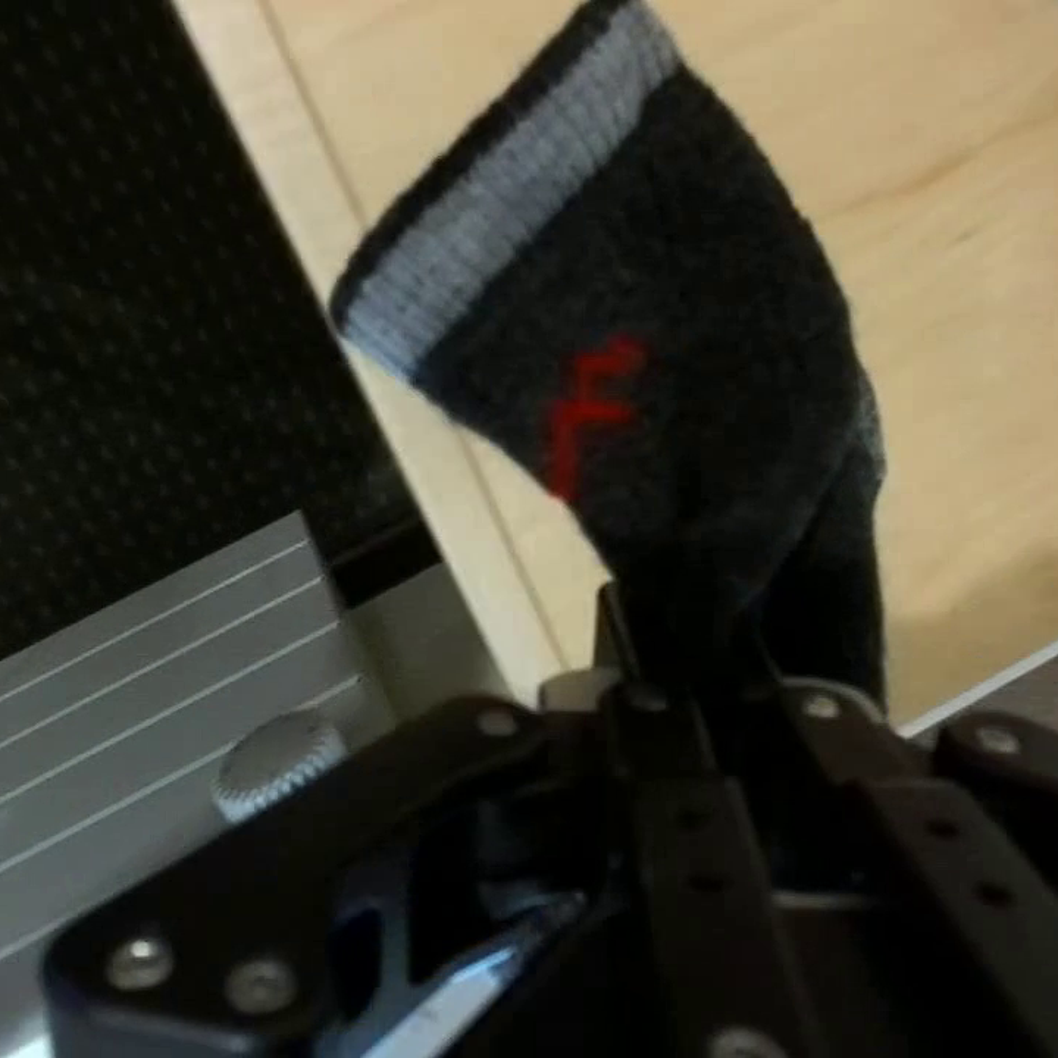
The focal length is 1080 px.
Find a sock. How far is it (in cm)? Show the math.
Location: (589, 288)
Edges: (576, 513), (823, 253)
Size in pixels = sqrt((823 - 576)**2 + (513 - 253)**2) = 359 px
Real size ~ 4.4 cm
Distance from the camera = focal length * real size / size in pixels = 1080 * 4.4 / 359 = 13.2 cm
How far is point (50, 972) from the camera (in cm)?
8.1
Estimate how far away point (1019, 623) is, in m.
0.397
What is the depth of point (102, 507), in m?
1.004
